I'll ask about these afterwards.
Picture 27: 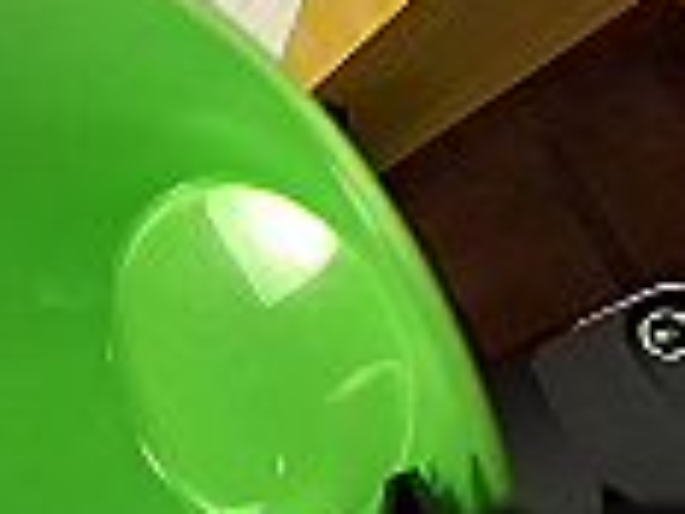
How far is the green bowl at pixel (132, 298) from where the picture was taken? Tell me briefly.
It's roughly 186 mm from the lens.

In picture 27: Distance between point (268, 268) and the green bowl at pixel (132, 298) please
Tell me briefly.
They're about 54 mm apart.

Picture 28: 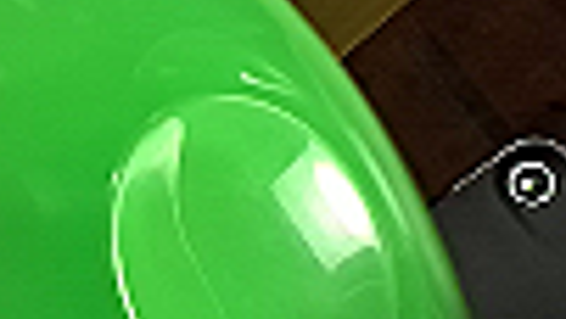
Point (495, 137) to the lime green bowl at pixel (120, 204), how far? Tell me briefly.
The distance is about 818 mm.

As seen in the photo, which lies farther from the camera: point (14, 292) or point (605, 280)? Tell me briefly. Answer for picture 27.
Point (605, 280) is the farther one.

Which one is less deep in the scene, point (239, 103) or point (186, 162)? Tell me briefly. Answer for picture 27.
Point (239, 103) is the nearer one.

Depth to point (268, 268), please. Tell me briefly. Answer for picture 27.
About 167 mm.

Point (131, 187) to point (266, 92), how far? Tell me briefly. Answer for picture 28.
Looks like 69 mm.

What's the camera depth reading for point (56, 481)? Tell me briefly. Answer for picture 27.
Roughly 171 mm from the viewpoint.

